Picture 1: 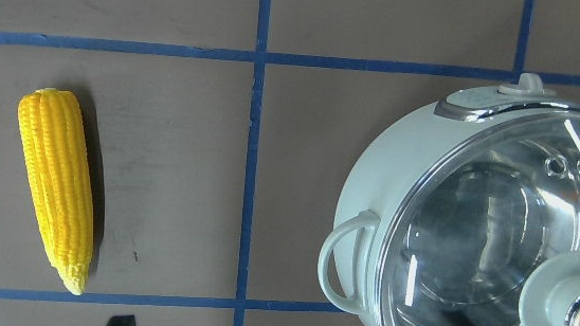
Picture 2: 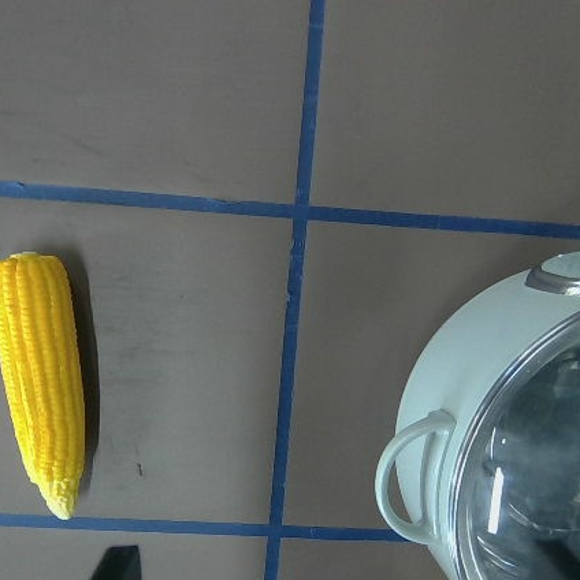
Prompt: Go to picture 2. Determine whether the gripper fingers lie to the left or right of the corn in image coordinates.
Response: right

